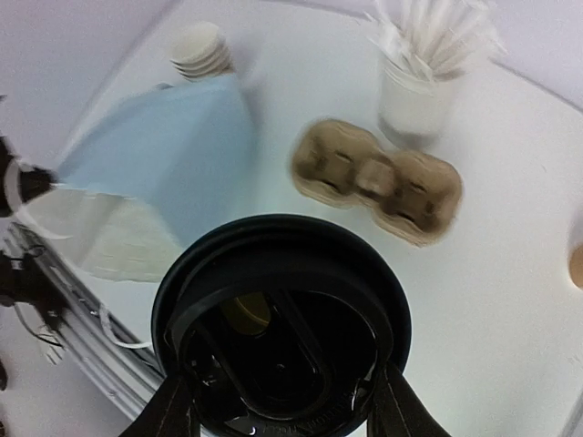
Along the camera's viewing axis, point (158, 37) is 65.9 cm out.
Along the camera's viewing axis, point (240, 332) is 8.9 cm out.
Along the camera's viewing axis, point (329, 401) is 8.5 cm out.
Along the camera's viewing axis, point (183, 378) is 7.8 cm out.
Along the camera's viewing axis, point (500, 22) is 37.0 cm out.
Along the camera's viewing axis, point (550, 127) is 38.0 cm out.
